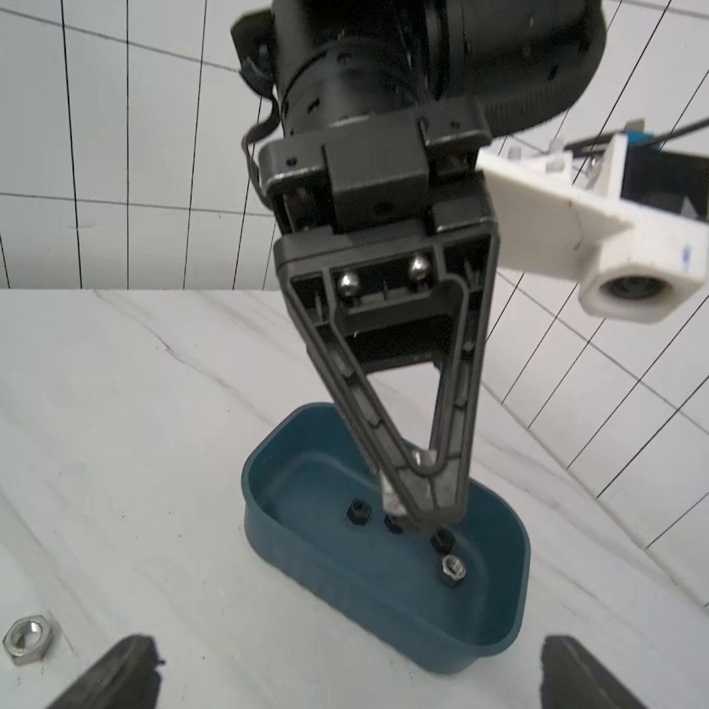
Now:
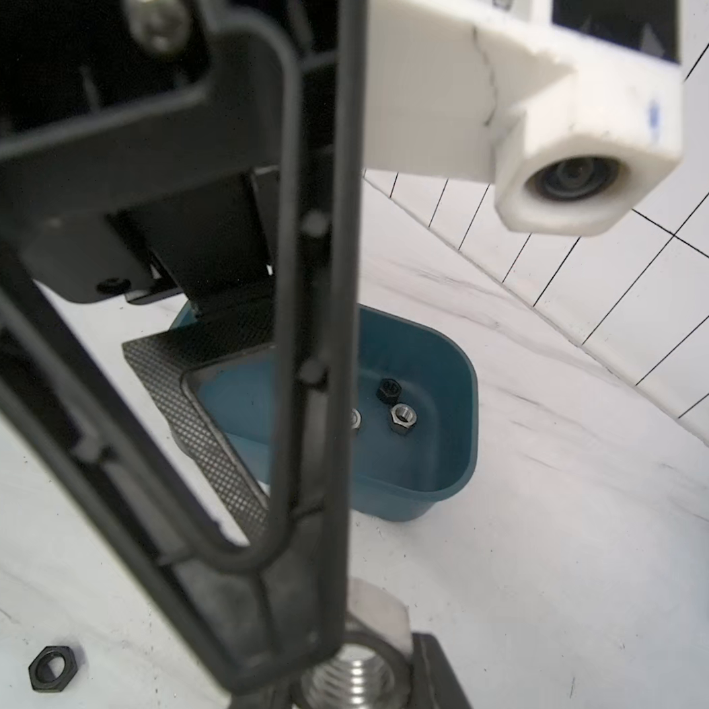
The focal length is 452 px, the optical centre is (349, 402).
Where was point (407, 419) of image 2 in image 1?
[457, 572]
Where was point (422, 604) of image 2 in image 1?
out of view
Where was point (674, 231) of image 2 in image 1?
out of view
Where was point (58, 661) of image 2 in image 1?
hidden
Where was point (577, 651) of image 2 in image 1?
out of view
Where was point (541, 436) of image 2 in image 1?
[592, 629]
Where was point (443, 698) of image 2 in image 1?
on the gripper
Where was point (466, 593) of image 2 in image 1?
out of view
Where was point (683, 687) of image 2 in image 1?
out of view
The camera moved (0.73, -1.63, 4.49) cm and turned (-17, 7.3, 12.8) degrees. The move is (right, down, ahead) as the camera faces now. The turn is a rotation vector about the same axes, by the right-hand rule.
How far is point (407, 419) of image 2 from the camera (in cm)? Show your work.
Match in image 1: (457, 572)
Lens distortion: small, but non-square pixels can throw off triangulation
Estimated depth ≈ 41.8 cm
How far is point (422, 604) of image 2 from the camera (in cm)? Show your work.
Match in image 1: out of view, so can't triangulate
Estimated depth ≈ 32.8 cm
